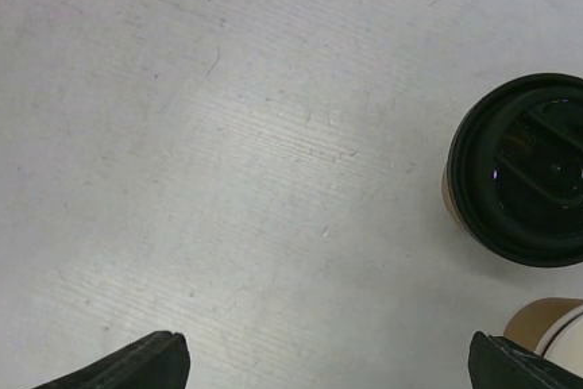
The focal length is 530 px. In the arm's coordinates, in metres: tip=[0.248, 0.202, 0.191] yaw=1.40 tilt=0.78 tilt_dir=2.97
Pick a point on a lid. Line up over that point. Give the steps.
Lid: at (548, 166)
Spot straight below the gripper: (322, 255)
Offset right in the image ~ 0.099 m
Offset up in the image ~ 0.050 m
Image right, in the arm's axes = (cos(yaw), sin(yaw)) = (cos(1.40), sin(1.40)) = (0.170, 0.985)
Image up, in the arm's axes = (-sin(yaw), cos(yaw)) = (-0.985, 0.170)
Move = offset right * image right + offset up * image up = 0.099 * (0.170, 0.985) + 0.050 * (-0.985, 0.170) = (-0.032, 0.106) m
Target = tip + move = (0.248, 0.202) + (-0.032, 0.106) = (0.216, 0.308) m
Length of the move = sqrt((-0.032)**2 + 0.106**2) = 0.111 m
Lined up before the move (within 0.02 m)? 0.111 >= 0.02, so no
